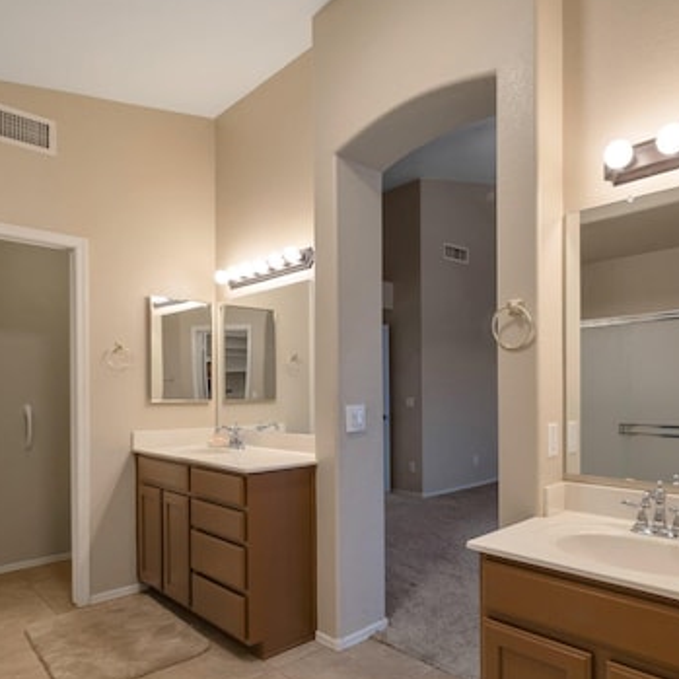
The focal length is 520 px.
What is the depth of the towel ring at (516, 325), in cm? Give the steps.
Edges: (513, 299), (513, 352)
Real span ≈ 17.8 cm
Span in the image = 352 − 299 = 53 px
Distance = focal length × real span ÷ span in the image = 520 × 17.8 ÷ 53 = 174.6 cm
